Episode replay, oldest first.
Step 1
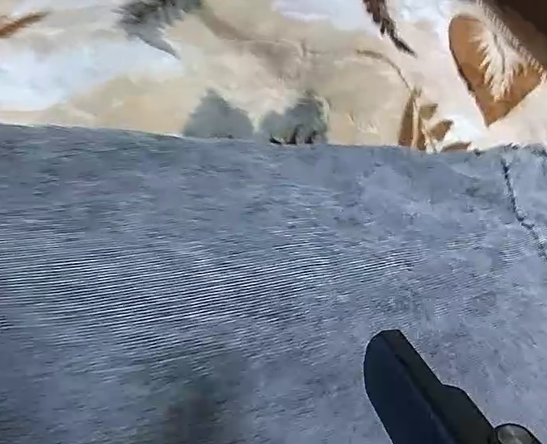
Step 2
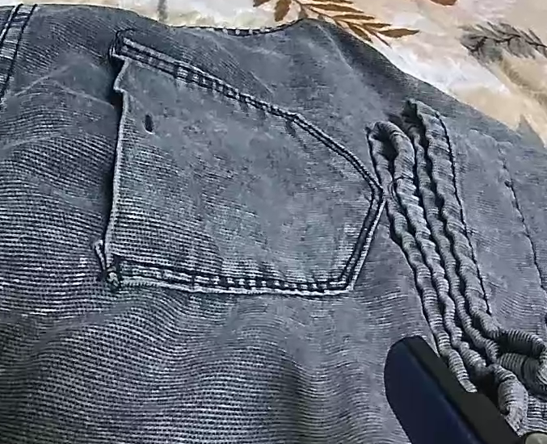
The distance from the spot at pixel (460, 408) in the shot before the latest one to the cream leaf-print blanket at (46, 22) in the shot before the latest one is 265 mm.
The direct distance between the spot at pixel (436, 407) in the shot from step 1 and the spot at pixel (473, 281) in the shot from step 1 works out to 161 mm.
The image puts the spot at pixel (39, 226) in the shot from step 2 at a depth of 133 mm.
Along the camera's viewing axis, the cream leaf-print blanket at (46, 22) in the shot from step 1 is 238 mm out.
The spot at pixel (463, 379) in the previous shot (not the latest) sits 197 mm from the camera.
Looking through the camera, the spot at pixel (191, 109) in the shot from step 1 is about 232 mm away.
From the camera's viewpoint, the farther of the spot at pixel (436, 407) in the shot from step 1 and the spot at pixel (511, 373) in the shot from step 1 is the spot at pixel (511, 373) in the shot from step 1.
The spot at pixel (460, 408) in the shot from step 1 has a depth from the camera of 86 mm.
